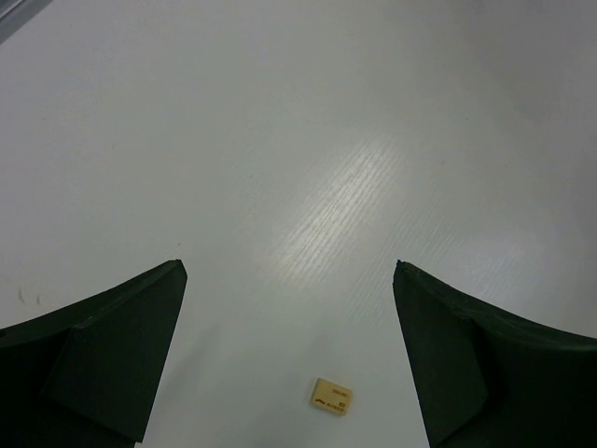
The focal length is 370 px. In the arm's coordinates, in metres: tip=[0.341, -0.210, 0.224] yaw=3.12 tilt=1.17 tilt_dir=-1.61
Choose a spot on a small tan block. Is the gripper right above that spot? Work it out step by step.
Small tan block: pixel (330, 397)
Where the gripper would land: (288, 307)
Error right in the picture ≈ 0.038 m
Error up in the picture ≈ -0.079 m
Picture right, in the arm's axes = (cos(yaw), sin(yaw)) = (cos(3.12), sin(3.12)) = (-1.000, 0.022)
Picture up, in the arm's axes = (-sin(yaw), cos(yaw)) = (-0.022, -1.000)
Move = error right · picture right + error up · picture up = 0.038 · (-1.000, 0.022) + (-0.079) · (-0.022, -1.000) = (-0.036, 0.080) m
New position = tip + move = (0.341, -0.210) + (-0.036, 0.080) = (0.305, -0.130) m
Distance to move = √((-0.036)² + 0.080²) = 0.088 m
Lined up (within 0.02 m)? 0.088 ≥ 0.02, so no
